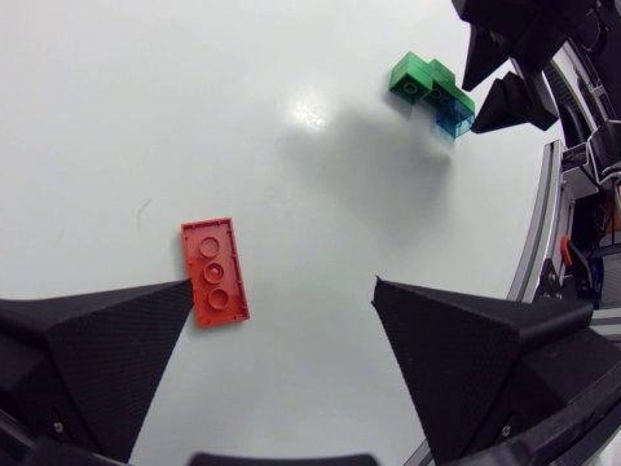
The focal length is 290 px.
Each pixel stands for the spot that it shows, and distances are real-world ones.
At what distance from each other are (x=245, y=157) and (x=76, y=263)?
0.138 m

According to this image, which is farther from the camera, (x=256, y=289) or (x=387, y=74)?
(x=387, y=74)

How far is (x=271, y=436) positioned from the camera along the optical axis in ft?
0.573

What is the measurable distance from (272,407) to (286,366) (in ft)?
0.106

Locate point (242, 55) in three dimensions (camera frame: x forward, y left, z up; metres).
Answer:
(0.206, 0.054, 0.146)

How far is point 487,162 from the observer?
301 mm

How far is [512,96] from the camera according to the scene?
0.170m

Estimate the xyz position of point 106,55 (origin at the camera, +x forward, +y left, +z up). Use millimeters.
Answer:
(163, 163, 143)

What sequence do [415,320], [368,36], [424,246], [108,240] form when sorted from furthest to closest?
[368,36] → [424,246] → [108,240] → [415,320]

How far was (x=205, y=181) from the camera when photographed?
0.184m

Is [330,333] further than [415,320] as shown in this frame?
Yes

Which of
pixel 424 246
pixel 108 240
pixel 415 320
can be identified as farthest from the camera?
pixel 424 246

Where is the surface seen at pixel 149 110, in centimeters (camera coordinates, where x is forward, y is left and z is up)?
(17.4, 11.4, 8.6)

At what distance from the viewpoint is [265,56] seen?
214 mm

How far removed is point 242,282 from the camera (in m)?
0.174

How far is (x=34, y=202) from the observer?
0.442 feet

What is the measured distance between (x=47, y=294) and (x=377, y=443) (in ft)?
0.916

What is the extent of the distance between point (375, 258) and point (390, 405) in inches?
5.04

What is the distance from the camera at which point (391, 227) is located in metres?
0.232

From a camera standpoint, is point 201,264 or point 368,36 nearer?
point 201,264

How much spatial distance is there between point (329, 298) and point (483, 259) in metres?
0.183

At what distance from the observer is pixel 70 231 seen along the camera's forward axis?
0.476ft

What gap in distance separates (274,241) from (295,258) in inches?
0.72
